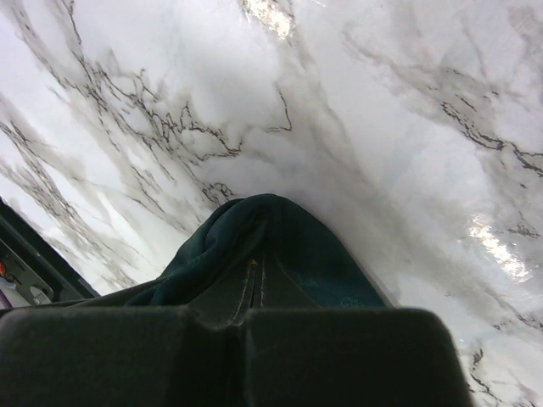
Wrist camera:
Q1. Check whether the distance from the camera to the spot at (182, 335) exceeds 80 mm.
a: No b: Yes
A1. a

Q2. Check whether the distance from the camera to the spot at (236, 28) exceeds 300 mm.
a: Yes b: No
A2. b

Q3. Check whether the distance from the camera to the spot at (108, 175) exceeds 300 mm.
a: No b: Yes
A3. a

Q4. Check whether the distance from the camera to the spot at (377, 200) exceeds 300 mm.
a: No b: Yes
A4. a

